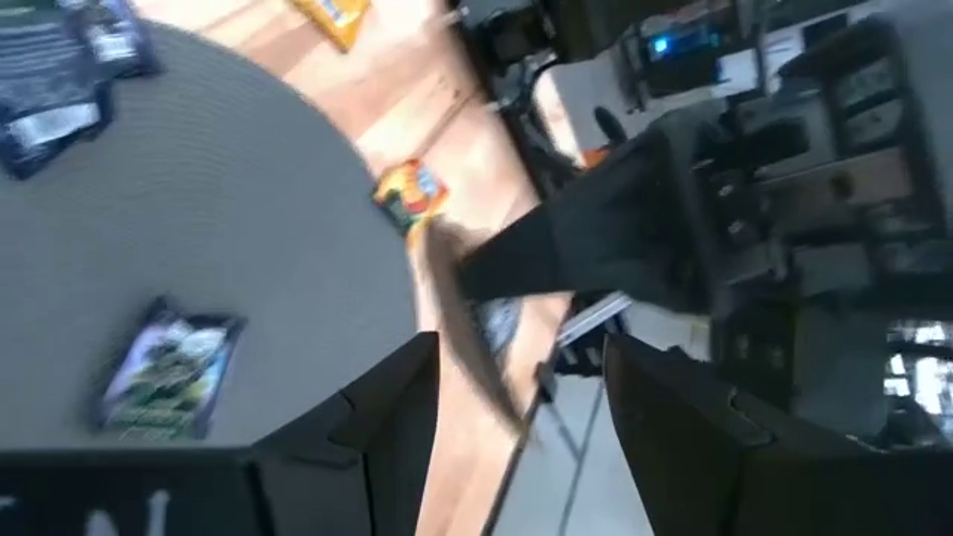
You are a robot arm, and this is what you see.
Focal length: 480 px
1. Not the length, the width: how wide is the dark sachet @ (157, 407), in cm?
~5.6 cm
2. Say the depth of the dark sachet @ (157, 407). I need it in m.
~0.262 m
